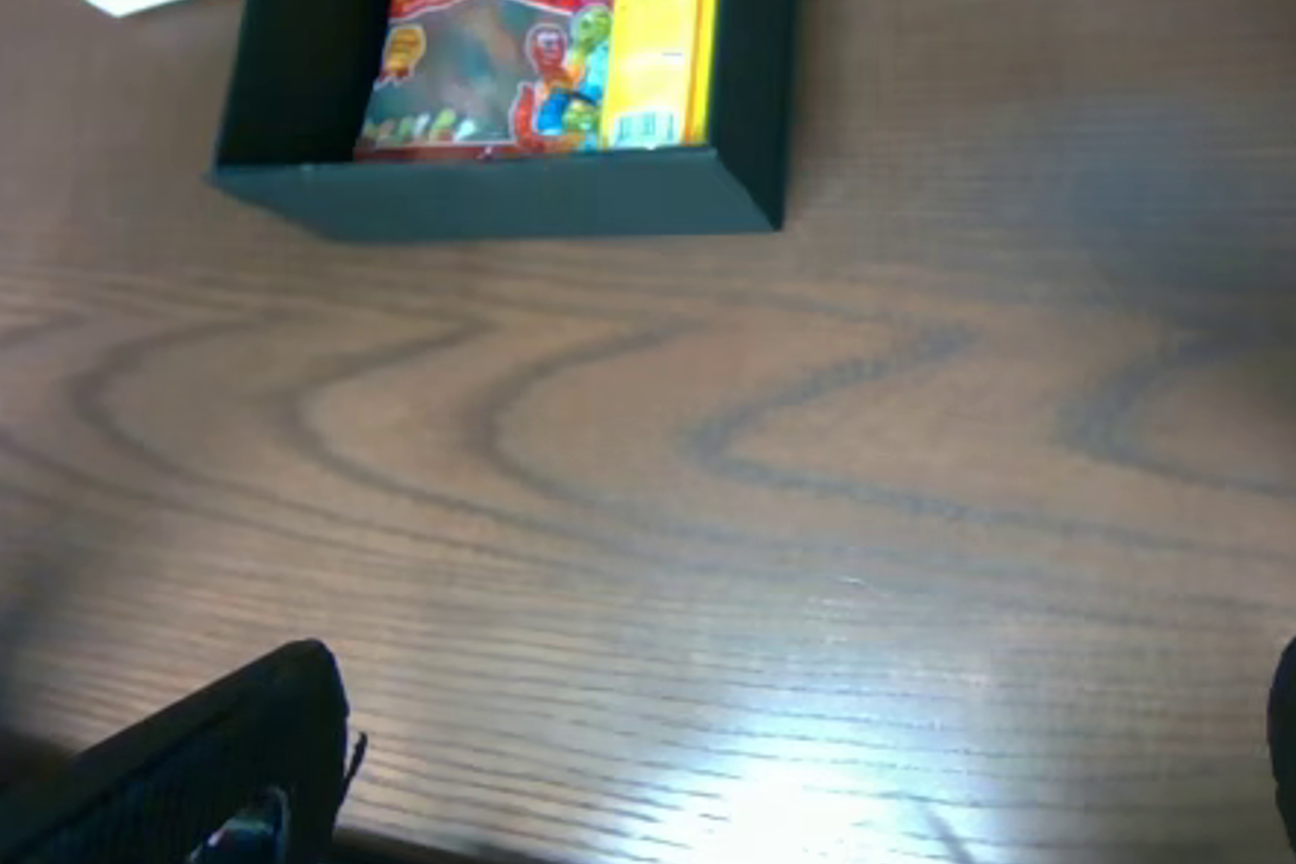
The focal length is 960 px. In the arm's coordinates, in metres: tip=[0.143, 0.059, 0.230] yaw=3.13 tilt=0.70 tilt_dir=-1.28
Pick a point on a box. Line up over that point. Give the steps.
Box: at (689, 189)
Where the gripper would land: (968, 630)
Error right in the picture ~ -0.090 m
Error up in the picture ~ 0.151 m
Picture right, in the arm's axes = (cos(yaw), sin(yaw)) = (cos(3.13), sin(3.13)) = (-1.000, 0.012)
Picture up, in the arm's axes = (-sin(yaw), cos(yaw)) = (-0.012, -1.000)
Move = error right * picture right + error up * picture up = -0.090 * (-1.000, 0.012) + 0.151 * (-0.012, -1.000) = (0.088, -0.152) m
New position = tip + move = (0.143, 0.059) + (0.088, -0.152) = (0.231, -0.093) m
Length of the move = sqrt(0.088**2 + (-0.152)**2) = 0.176 m
Lined up before moving (within 0.02 m)? 0.176 >= 0.02, so no
